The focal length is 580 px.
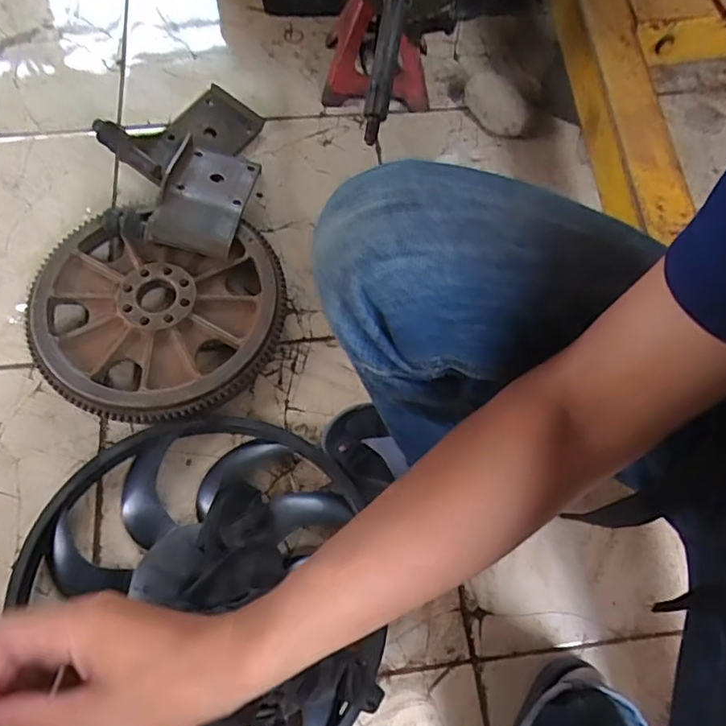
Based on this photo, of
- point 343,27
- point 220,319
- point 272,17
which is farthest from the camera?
point 272,17

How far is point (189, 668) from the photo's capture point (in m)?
0.274

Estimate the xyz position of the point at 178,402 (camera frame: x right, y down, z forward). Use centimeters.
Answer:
(-21.8, 4.7, 67.4)

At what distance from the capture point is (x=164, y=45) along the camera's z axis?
959 mm

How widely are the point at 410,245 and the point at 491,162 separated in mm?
697

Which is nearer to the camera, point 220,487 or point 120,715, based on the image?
point 120,715

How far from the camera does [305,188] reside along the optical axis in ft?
2.811

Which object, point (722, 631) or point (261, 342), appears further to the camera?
point (261, 342)

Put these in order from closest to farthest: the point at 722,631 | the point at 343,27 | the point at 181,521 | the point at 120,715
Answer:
the point at 120,715
the point at 722,631
the point at 181,521
the point at 343,27

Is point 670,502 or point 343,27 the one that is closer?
point 670,502

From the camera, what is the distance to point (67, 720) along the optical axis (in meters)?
0.260

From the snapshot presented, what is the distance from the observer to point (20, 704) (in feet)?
0.861

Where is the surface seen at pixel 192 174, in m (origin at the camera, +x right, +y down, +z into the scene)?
(-0.233, -0.258, 0.789)

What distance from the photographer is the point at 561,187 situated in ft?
2.954

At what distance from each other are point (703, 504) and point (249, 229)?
2.005 ft

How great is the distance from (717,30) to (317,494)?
0.822m

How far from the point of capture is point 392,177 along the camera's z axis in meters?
0.312

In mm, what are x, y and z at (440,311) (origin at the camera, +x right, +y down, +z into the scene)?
(42, -28, 314)

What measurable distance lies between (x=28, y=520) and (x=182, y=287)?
326mm

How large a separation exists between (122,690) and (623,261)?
34.0 centimetres

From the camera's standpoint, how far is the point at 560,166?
899 millimetres

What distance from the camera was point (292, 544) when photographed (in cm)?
65.3

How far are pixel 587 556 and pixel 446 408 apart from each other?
373 mm
